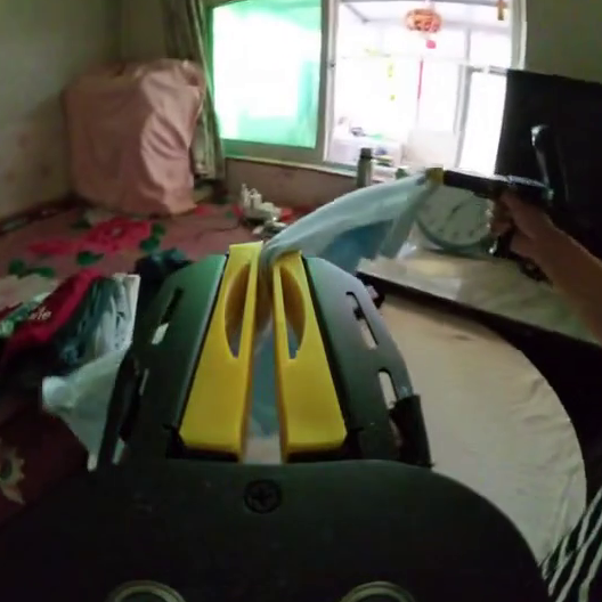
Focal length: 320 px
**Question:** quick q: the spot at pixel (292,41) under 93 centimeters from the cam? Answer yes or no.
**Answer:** No.

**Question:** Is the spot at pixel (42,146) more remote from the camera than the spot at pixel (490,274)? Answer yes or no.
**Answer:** Yes.

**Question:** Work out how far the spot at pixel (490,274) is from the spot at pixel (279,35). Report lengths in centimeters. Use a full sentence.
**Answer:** The 3D distance between the spot at pixel (490,274) and the spot at pixel (279,35) comes to 154 centimeters.

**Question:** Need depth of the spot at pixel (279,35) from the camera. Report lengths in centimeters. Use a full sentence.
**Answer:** The depth of the spot at pixel (279,35) is 132 centimeters.

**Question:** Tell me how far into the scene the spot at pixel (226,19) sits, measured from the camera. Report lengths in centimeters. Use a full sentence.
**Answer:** The camera sees the spot at pixel (226,19) at a depth of 137 centimeters.

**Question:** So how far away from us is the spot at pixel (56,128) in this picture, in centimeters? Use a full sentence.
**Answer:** The estimated depth of the spot at pixel (56,128) from the camera is 148 centimeters.

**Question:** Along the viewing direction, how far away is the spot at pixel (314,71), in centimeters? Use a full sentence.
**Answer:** The spot at pixel (314,71) sits 135 centimeters from the camera.

